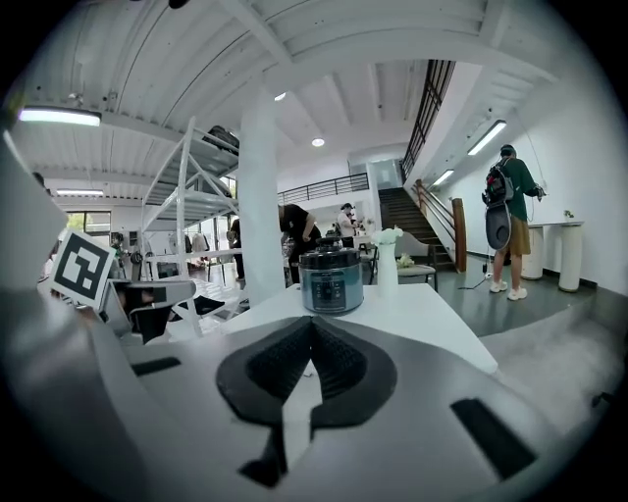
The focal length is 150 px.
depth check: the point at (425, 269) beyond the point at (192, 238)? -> no
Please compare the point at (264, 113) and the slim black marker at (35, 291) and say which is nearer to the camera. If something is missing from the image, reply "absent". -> absent
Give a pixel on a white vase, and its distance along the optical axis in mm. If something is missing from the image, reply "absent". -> (388, 260), 595 mm
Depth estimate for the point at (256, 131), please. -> around 1003 mm
